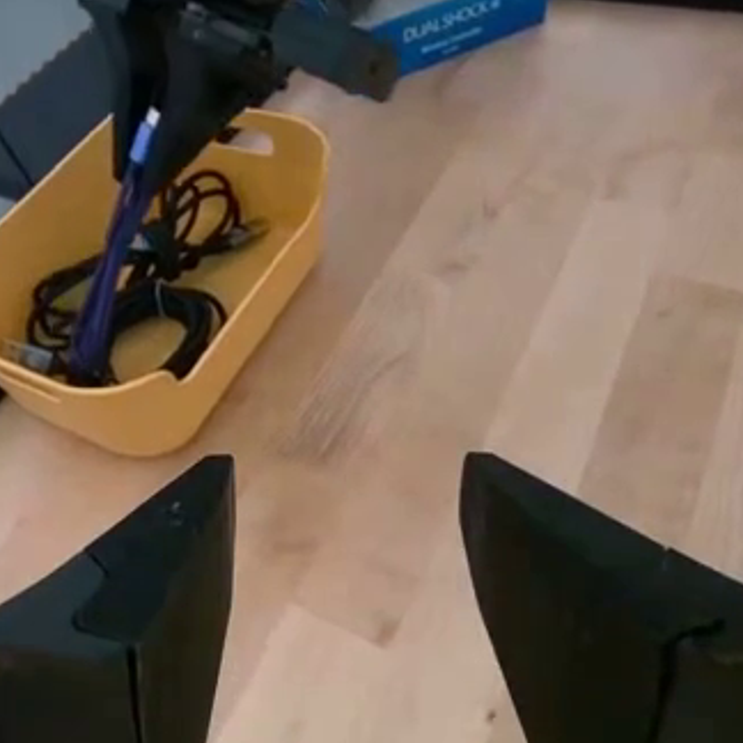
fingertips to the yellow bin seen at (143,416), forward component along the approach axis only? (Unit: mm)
216 mm.
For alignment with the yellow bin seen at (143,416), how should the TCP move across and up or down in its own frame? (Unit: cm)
7.3 cm to the left, 8.2 cm down.
